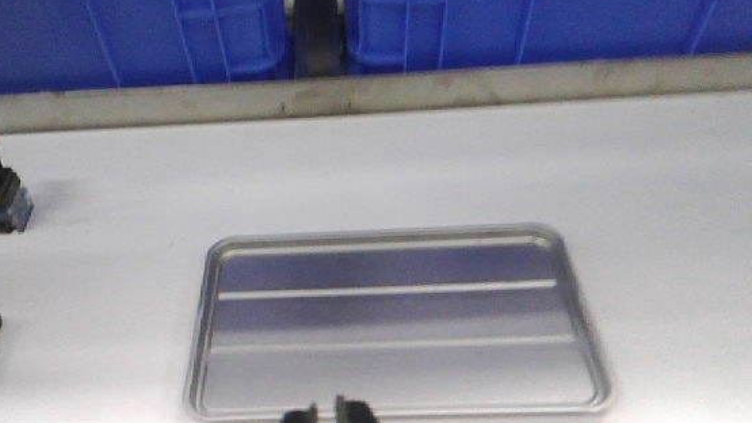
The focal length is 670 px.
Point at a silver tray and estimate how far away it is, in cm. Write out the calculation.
Location: (446, 323)
Opposite edges: (196, 328), (584, 318)
Apparent size = sqrt((584 - 196)**2 + (328 - 318)**2) = 388 px
Physical size ~ 23.4 cm
Depth = focal length * physical size / apparent size = 670 * 23.4 / 388 = 40.4 cm
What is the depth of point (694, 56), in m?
0.537
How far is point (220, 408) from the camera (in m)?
0.375
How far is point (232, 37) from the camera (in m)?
0.526
